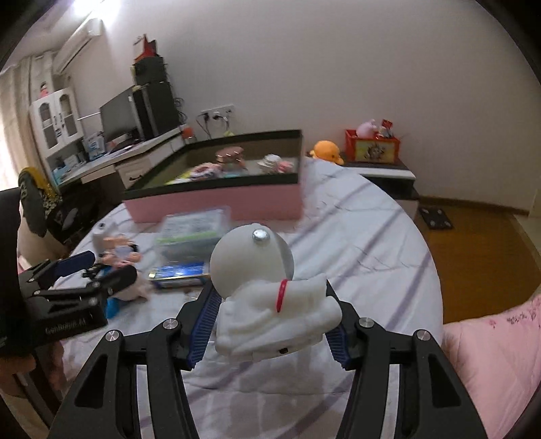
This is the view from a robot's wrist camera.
Of the surface at [187, 321] and the surface at [239, 180], which one is farther from the camera?

surface at [239, 180]

Of the surface at [354, 247] and the surface at [163, 93], which one is farther from the camera?

surface at [163, 93]

Of the surface at [292, 169] and the surface at [320, 87], which one is farther from the camera?

surface at [320, 87]

Tell me the distance from the viewpoint to the surface at [192, 264]. Report lengths in centimetres. Number only.

19.2

From the surface at [192, 264], how far is the surface at [239, 180]? Report lengths in centimetres. Number only.

10.4

